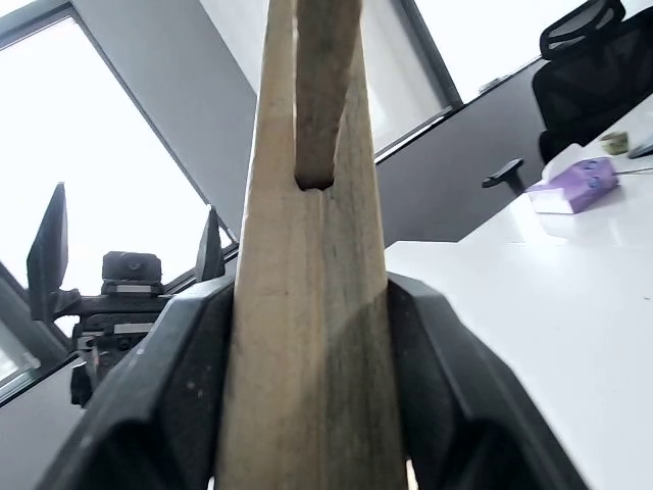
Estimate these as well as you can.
Question: Which one is closer to the lens, pixel (570, 438) or pixel (151, 339), in this image?
Answer: pixel (151, 339)

Question: In this picture, how far from the camera is pixel (303, 84)? No need to be exact.
Answer: about 7 centimetres

Question: Say how far pixel (570, 438) is from pixel (303, 84). No need to be exact.
Answer: about 37 centimetres

